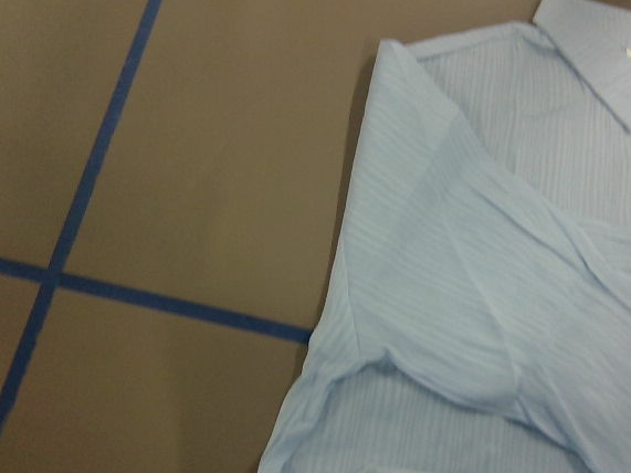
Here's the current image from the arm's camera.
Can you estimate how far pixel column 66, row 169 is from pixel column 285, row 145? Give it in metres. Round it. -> Roughly 0.15 metres in a straight line.
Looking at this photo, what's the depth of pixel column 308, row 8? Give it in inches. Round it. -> Maybe 16 inches.
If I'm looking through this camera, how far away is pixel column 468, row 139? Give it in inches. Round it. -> I'd estimate 15 inches.
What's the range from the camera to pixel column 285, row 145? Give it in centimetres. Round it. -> Looks like 37 centimetres.
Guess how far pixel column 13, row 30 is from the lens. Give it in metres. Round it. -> Somewhere near 0.37 metres.
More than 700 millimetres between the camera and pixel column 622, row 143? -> No
